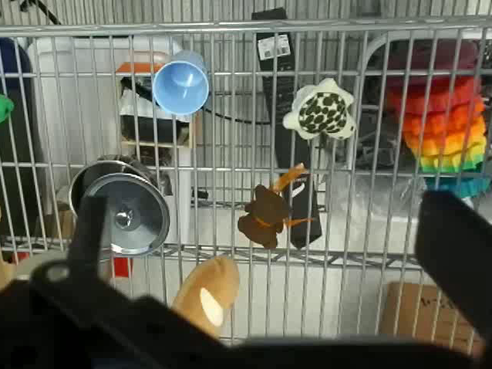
When the lid is pulled away from the turtle toy near (x=323, y=111), which side of the lid goes first, left or right? Answer: left
Which of the turtle toy near (x=323, y=111) or the loaf would a right-to-left scan of the image pass over second? Answer: the loaf
Would a person facing the camera need to reach to their left to get the lid? Answer: no
Which way could the brown toy near (x=264, y=217) slide in the image and risk hitting the blue cup, left or right? Answer: left
Cropping in from just one edge, from which edge, bottom or top, would the loaf survive longer than the lid? Answer: top
Compared with the blue cup, which side edge of the frame is the brown toy near (x=264, y=217) closer to, right or left? Answer: right
